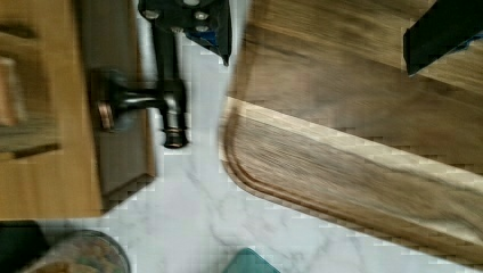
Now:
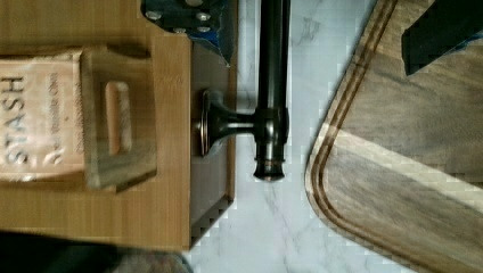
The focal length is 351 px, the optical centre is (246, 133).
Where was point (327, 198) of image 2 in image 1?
[240, 164]
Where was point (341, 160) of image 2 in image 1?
[247, 129]
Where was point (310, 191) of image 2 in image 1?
[223, 160]
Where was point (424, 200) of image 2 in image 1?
[320, 155]
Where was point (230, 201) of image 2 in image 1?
[149, 177]
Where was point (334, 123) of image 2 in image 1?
[236, 95]
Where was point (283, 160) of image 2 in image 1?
[186, 128]
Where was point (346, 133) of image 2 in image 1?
[249, 104]
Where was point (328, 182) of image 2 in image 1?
[238, 149]
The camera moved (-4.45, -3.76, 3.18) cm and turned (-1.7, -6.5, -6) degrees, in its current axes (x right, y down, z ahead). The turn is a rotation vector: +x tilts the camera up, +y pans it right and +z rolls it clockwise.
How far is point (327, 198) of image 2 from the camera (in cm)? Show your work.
Same point in image 1: (240, 164)
Lens distortion: small
Without the rotation = (240, 164) rotated by (1.7, 6.5, 6) degrees = (277, 155)
Disparity in x = 277 - 327 = -50 px
Pixels from centre = 277 - 246 = 31 px
Depth = (focal length * move right - pixels from centre * move ahead) / disparity = (351 * (-4.45) - 31 * 3.18) / (-50) = (-1561.95 - 98.58) / (-50) = -1660.53 / (-50) = 33.2 cm
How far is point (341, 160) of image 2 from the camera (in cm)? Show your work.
Same point in image 1: (247, 129)
Lens distortion: small
Without the rotation = (247, 129) rotated by (1.7, 6.5, 6) degrees = (288, 121)
Disparity in x = 288 - 341 = -53 px
Pixels from centre = 288 - 246 = 42 px
Depth = (focal length * move right - pixels from centre * move ahead) / disparity = (351 * (-4.45) - 42 * 3.18) / (-53) = (-1561.95 - 133.56) / (-53) = -1695.51 / (-53) = 32.0 cm
